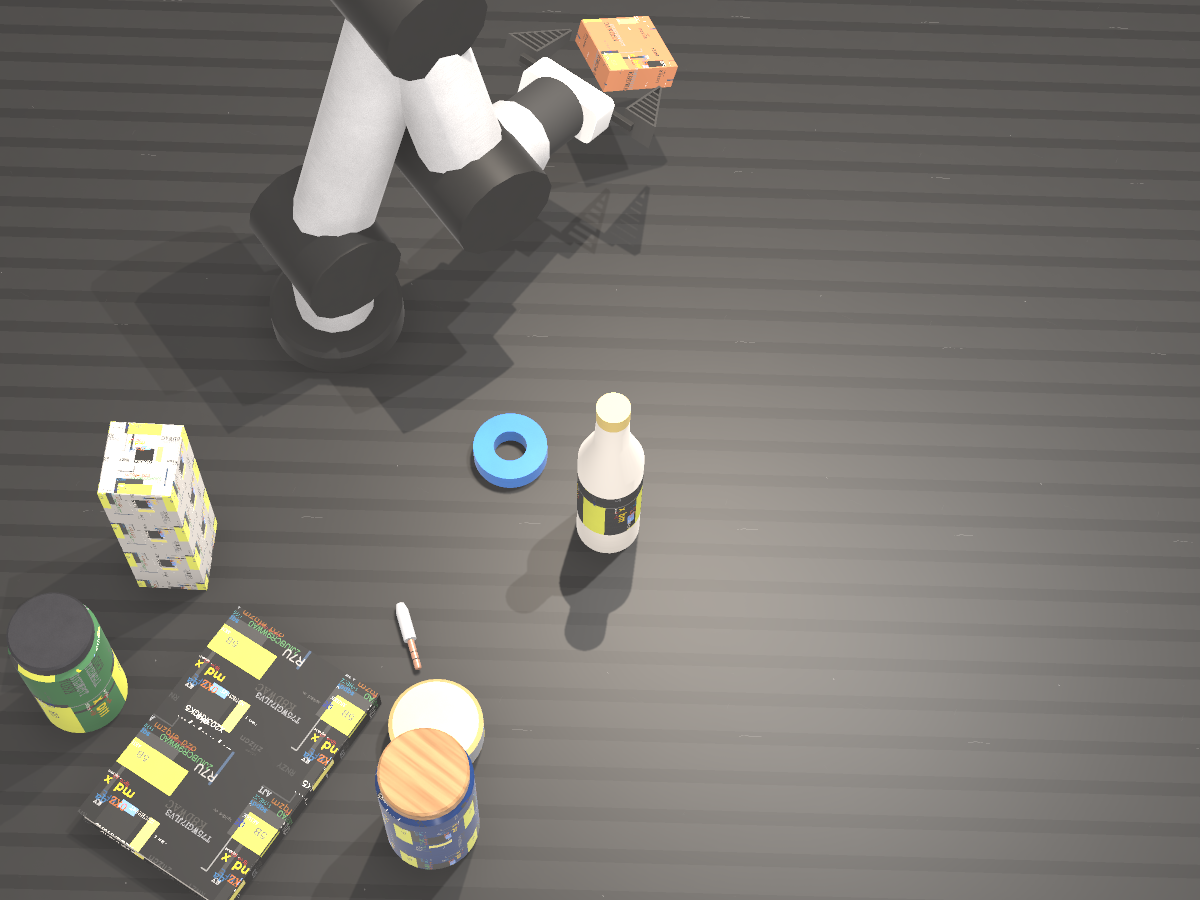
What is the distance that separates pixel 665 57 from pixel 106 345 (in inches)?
24.58

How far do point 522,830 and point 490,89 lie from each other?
0.820 meters

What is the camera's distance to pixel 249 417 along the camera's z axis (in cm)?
198.2

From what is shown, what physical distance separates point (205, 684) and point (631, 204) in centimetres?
67.0

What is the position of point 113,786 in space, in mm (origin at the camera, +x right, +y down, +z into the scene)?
(-428, 296, 1781)

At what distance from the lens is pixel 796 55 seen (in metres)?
2.203

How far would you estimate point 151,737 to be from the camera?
1803mm

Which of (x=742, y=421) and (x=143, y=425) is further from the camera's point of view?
(x=742, y=421)

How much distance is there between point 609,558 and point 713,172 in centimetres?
46.0

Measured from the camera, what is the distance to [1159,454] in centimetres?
198.1

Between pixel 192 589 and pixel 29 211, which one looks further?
pixel 29 211

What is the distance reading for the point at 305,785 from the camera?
178.5cm

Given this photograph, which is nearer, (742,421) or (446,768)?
(446,768)

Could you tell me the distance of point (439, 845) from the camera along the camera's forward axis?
1711 millimetres

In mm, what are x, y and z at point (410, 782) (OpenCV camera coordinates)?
(-155, 272, 1657)

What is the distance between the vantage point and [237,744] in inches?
70.91

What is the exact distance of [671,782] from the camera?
5.960ft
